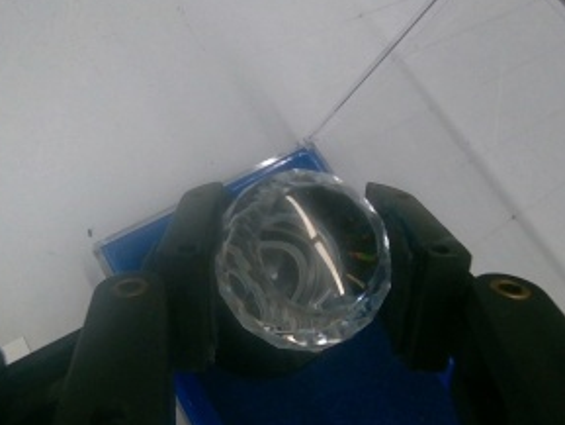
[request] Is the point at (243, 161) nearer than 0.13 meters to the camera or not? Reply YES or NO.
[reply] NO
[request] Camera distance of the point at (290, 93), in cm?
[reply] about 18.8 centimeters
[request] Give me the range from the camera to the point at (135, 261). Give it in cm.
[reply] about 13.3 centimeters
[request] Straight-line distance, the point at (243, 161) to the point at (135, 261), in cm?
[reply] about 6.1 centimeters
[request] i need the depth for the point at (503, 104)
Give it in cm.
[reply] about 21.3 centimeters
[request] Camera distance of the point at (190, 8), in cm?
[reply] about 19.3 centimeters
